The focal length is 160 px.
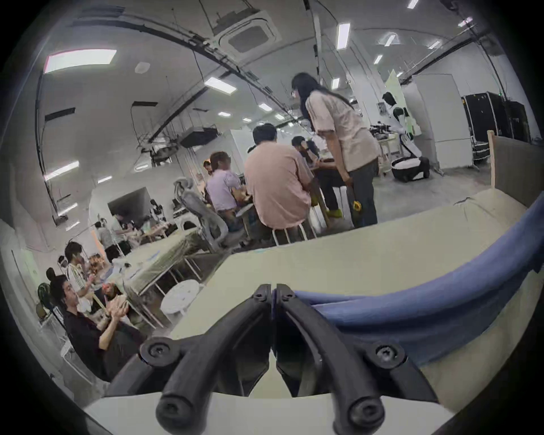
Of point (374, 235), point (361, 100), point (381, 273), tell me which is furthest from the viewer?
point (361, 100)

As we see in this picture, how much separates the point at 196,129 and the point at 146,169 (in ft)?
8.367

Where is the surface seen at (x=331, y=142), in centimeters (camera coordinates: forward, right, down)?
(88.9, 37.0, -47.0)

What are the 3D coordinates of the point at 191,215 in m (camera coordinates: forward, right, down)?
(2.209, -1.208, -0.033)

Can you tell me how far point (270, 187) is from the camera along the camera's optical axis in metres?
1.093

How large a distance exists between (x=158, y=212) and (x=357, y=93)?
24.988 feet

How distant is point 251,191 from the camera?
120.5 centimetres

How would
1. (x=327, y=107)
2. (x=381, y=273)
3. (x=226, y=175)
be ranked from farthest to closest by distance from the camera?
(x=226, y=175) > (x=327, y=107) > (x=381, y=273)

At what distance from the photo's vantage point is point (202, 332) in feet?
1.603

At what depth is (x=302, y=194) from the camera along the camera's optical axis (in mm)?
1138

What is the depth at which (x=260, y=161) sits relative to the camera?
1.090 m

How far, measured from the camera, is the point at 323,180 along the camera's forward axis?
5.739 ft

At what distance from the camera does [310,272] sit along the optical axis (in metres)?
0.624

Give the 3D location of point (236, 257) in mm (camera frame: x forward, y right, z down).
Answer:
(990, -226, 251)

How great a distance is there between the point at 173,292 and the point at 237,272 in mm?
516

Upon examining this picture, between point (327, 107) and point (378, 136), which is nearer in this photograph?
point (327, 107)

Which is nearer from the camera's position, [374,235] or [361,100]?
[374,235]

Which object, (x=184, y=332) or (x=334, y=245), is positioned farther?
(x=334, y=245)

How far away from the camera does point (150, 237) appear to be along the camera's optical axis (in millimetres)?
2485

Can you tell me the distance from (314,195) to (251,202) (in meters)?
0.716

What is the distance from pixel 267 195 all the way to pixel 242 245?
2.137ft

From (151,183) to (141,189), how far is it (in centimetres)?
53.8

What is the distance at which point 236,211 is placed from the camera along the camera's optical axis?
1505 mm
